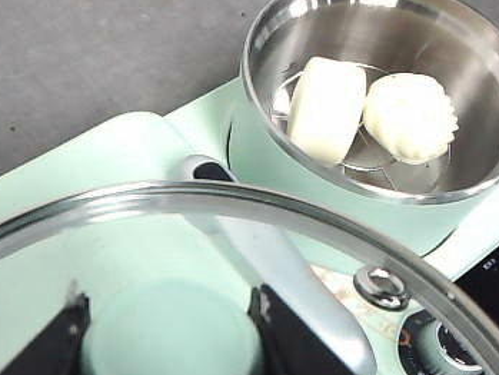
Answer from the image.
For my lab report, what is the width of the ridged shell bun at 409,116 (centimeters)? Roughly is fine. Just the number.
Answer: 6
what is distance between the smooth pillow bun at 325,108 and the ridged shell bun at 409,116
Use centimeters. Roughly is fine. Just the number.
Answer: 5
